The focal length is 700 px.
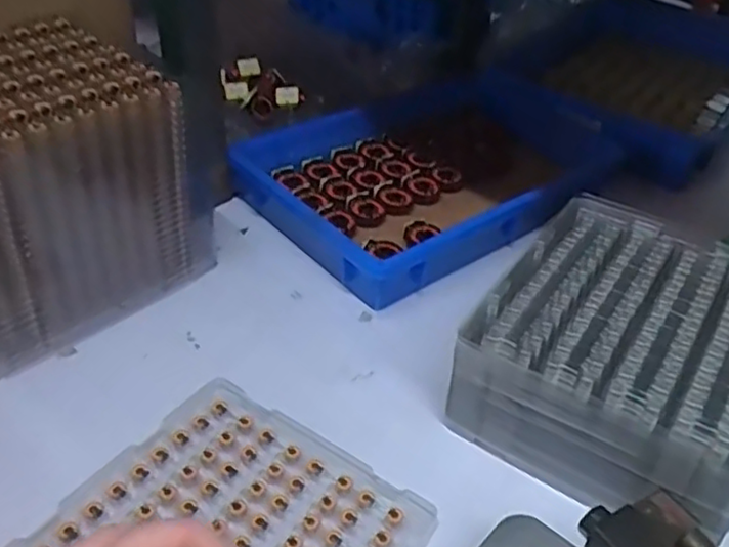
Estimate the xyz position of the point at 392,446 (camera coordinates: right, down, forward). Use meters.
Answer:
(0.021, 0.128, 0.521)

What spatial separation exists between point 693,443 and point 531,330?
12.8cm

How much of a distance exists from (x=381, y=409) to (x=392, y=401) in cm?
1.3

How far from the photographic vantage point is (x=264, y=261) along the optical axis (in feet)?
2.280

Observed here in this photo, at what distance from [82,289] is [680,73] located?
881mm

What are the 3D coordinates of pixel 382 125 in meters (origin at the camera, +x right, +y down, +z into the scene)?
(0.022, -0.182, 0.868)

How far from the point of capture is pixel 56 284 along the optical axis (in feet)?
1.952

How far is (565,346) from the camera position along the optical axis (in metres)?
0.487

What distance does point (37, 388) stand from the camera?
56.5 centimetres

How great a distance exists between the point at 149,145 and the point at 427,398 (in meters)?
0.318

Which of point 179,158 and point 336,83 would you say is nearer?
point 179,158

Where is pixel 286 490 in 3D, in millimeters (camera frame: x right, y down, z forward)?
(-53, 147, 482)

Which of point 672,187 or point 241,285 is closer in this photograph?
point 241,285

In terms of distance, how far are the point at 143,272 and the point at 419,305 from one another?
9.80 inches

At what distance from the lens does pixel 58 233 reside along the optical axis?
1.905 feet

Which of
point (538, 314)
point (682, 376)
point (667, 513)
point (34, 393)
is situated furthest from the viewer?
point (34, 393)

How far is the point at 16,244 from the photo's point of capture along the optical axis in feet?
1.814

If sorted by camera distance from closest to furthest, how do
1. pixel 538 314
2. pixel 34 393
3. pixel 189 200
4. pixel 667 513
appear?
1. pixel 667 513
2. pixel 538 314
3. pixel 34 393
4. pixel 189 200

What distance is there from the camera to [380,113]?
89.0 centimetres

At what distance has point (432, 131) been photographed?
0.865 meters

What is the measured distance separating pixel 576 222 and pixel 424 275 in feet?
0.471

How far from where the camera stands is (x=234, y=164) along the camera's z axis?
0.776 meters

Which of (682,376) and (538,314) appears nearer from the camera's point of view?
(682,376)
